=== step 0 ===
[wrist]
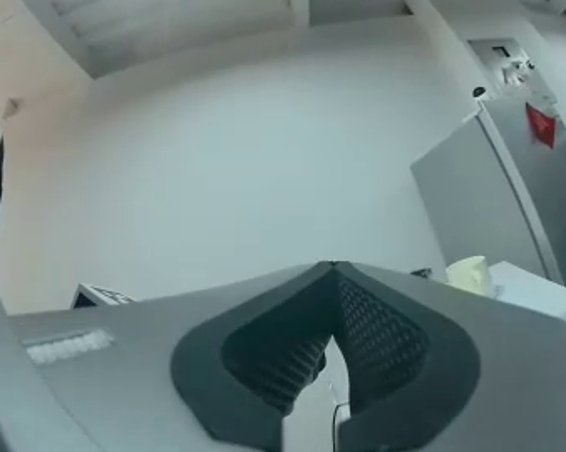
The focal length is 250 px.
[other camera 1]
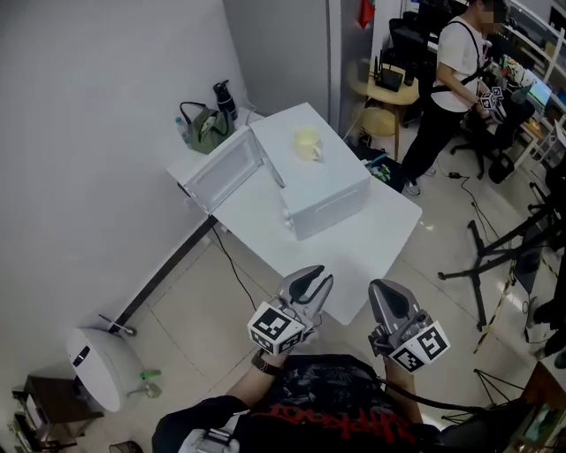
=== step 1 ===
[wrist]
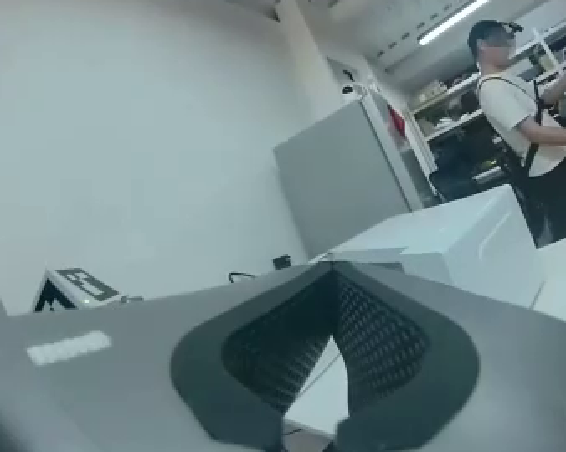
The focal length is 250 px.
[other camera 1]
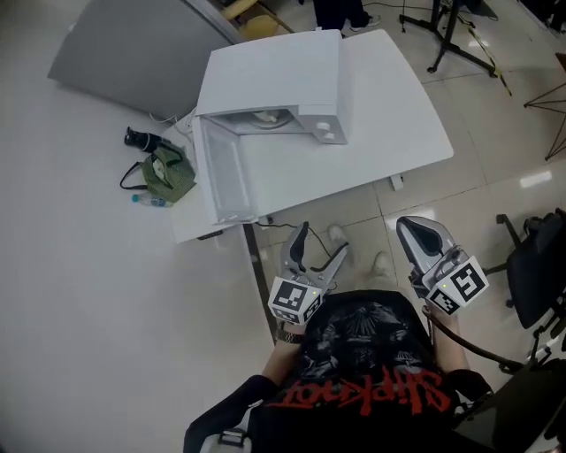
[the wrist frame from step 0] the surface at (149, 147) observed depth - 1.5 m
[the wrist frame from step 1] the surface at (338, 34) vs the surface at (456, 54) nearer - the surface at (338, 34)
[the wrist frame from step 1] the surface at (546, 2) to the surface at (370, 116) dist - 4.4 m
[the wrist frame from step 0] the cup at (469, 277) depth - 0.4 m
